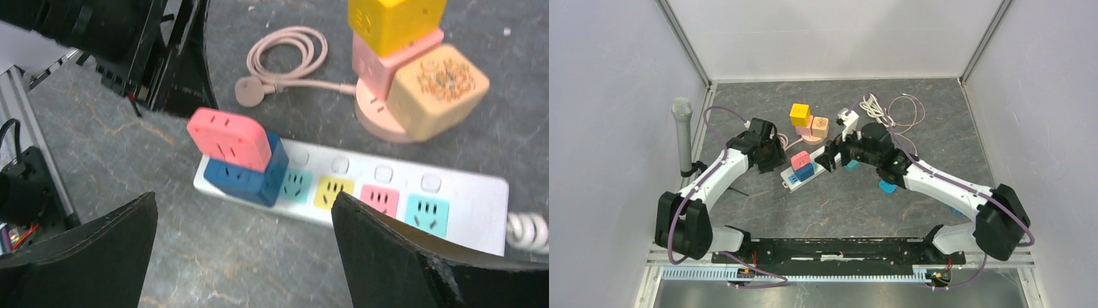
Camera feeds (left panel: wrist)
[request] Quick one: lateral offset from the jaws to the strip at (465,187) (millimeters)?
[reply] 199 millimeters to the right.
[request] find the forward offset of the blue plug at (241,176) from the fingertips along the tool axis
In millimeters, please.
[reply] The blue plug at (241,176) is 82 millimeters ahead.
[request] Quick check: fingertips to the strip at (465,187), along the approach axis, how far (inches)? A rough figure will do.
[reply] Roughly 3 inches ahead of the tips.
